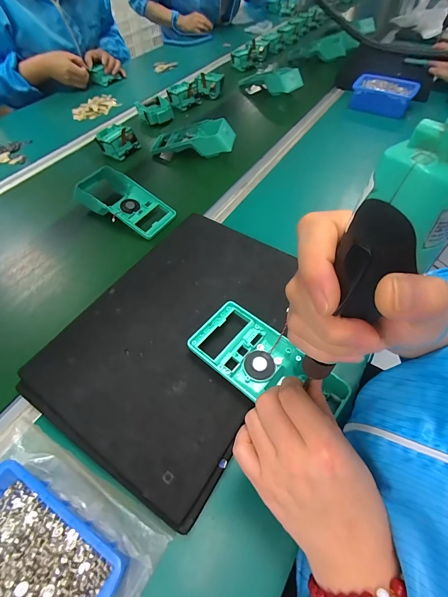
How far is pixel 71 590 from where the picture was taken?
0.745ft

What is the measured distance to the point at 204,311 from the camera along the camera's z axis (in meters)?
0.383

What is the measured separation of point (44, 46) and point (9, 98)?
0.187 meters

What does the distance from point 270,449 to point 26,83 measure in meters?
1.178

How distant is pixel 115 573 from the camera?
0.225m

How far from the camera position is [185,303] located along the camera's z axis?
1.294 ft

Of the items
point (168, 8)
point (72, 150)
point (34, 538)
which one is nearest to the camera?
point (34, 538)

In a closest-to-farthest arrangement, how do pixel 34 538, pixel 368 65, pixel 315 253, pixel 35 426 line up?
1. pixel 315 253
2. pixel 34 538
3. pixel 35 426
4. pixel 368 65

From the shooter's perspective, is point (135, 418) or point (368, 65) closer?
point (135, 418)

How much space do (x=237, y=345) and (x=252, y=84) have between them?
2.848ft

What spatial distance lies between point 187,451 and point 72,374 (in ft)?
0.526

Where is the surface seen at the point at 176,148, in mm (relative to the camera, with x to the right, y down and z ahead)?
(-105, -330, 649)

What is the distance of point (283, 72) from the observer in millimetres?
836

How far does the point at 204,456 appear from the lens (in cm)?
29.0

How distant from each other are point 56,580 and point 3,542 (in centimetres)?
5.8

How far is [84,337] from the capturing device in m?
0.365

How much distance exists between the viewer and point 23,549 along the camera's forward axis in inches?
9.68

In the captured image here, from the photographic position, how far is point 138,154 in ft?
2.230

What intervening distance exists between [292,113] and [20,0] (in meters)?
0.785

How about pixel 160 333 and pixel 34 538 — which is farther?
pixel 160 333

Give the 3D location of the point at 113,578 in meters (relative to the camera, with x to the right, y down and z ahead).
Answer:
(-0.084, 0.211, 0.223)

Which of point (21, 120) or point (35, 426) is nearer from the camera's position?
point (35, 426)

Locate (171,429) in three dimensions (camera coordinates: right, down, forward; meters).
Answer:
(-0.054, 0.135, 0.304)
